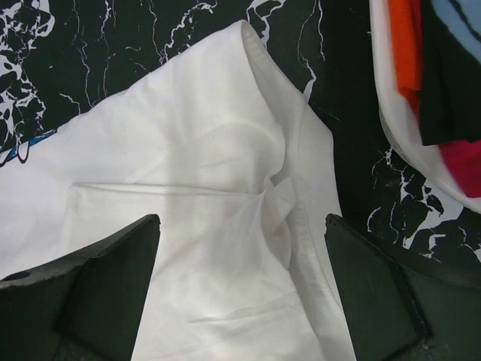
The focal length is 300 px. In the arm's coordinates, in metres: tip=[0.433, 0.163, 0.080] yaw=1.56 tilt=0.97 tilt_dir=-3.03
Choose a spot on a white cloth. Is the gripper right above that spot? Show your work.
White cloth: at (213, 146)
Where the gripper would land: (254, 218)
Offset right in the image ≈ -0.032 m
Offset up in the image ≈ 0.053 m
Image right, in the arm's axes = (cos(yaw), sin(yaw)) = (cos(1.56), sin(1.56)) = (0.011, 1.000)
Image up, in the arm's axes = (-sin(yaw), cos(yaw)) = (-1.000, 0.011)
Move = offset right · image right + offset up · image up = -0.032 · (0.011, 1.000) + 0.053 · (-1.000, 0.011) = (-0.053, -0.031) m
Goal = tip + move = (0.433, 0.163) + (-0.053, -0.031) = (0.380, 0.132) m
Distance to move = √((-0.053)² + (-0.031)²) = 0.061 m
Lined up (within 0.02 m)? 0.061 ≥ 0.02, so no
